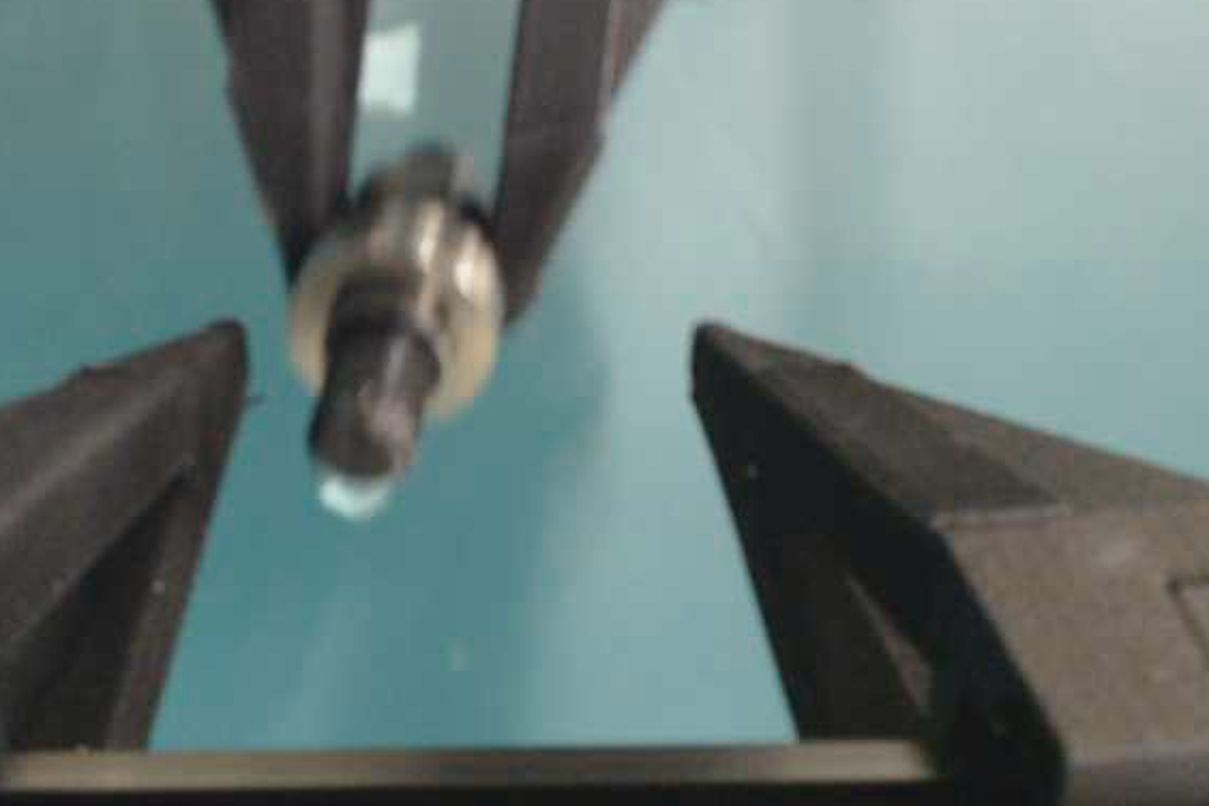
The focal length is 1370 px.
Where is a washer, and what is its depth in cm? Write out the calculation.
Location: (464, 296)
Edges: (299, 279), (503, 319)
Span in the image = sqrt((503 - 299)^2 + (319 - 279)^2) = 208 px
Physical span ≈ 1.6 cm
Depth = focal length * physical span / span in the image = 1370 * 1.6 / 208 = 10.5 cm
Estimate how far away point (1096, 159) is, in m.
0.230
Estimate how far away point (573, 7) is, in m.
0.100
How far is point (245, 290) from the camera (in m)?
0.200
